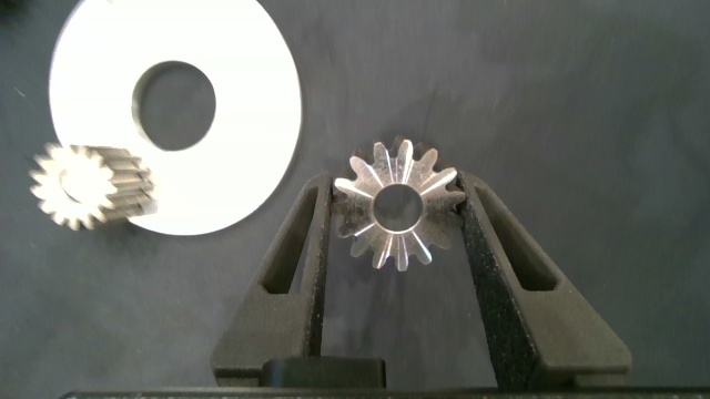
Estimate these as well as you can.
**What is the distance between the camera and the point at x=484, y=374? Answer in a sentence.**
Along the camera's viewing axis, the point at x=484, y=374 is 199 millimeters out.

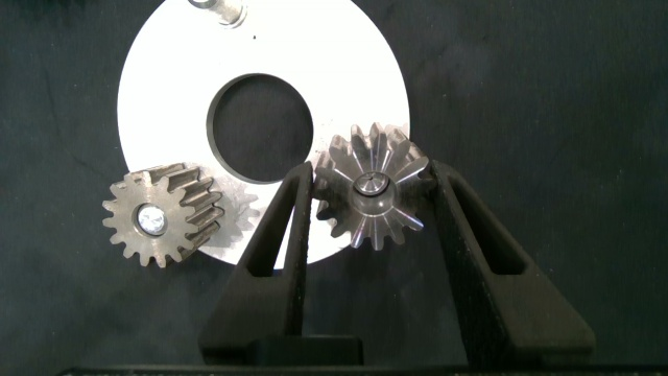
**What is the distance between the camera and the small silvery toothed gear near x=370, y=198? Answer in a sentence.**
Along the camera's viewing axis, the small silvery toothed gear near x=370, y=198 is 112 millimeters out.

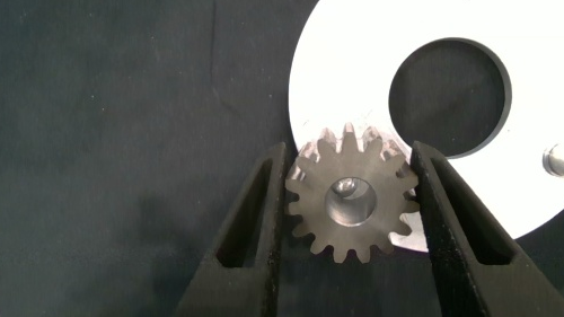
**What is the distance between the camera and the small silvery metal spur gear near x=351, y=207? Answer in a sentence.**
Along the camera's viewing axis, the small silvery metal spur gear near x=351, y=207 is 115 millimeters out.

